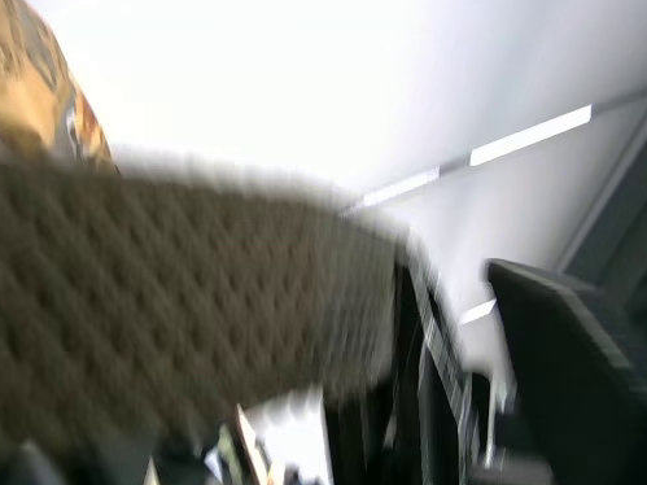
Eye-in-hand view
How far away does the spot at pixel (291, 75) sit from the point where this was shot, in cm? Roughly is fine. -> 98 centimetres
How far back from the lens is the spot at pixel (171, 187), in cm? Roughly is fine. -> 7 centimetres
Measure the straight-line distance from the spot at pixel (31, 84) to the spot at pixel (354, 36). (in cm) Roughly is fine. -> 66 centimetres
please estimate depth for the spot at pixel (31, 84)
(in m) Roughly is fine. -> 0.45 metres
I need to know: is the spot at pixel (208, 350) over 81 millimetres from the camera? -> no
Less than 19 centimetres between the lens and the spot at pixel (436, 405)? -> yes
